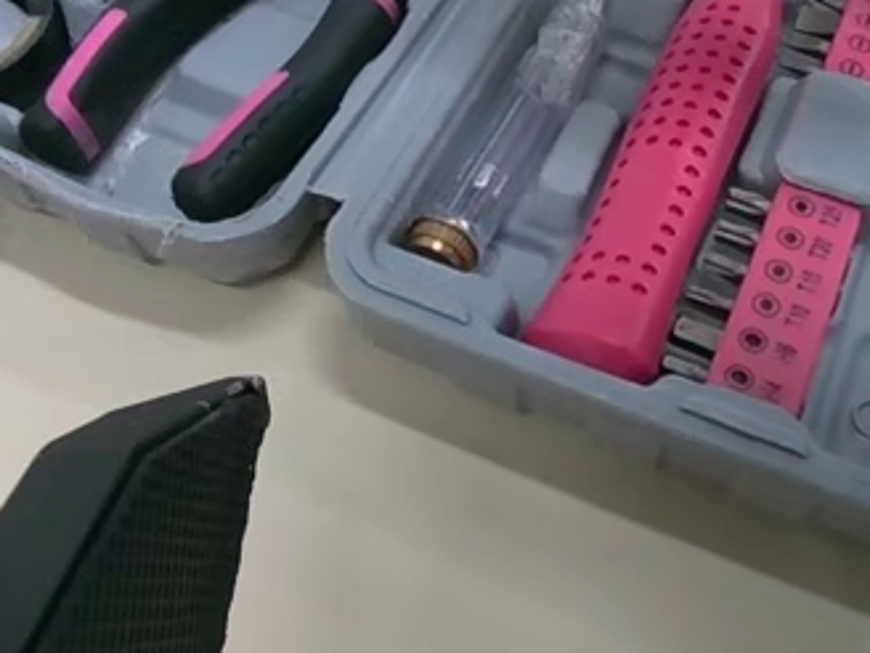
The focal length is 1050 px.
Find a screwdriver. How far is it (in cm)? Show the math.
Location: (465, 211)
Endpoints: (525, 53), (581, 89)
Size in pixels = √((581 − 525)² + (89 − 53)²) = 67 px
Physical size ≈ 1.3 cm
Depth = focal length × physical size / size in pixels = 1050 × 1.3 / 67 = 20.4 cm
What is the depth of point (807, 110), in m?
0.20
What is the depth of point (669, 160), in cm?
18.7
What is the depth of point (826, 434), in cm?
16.8
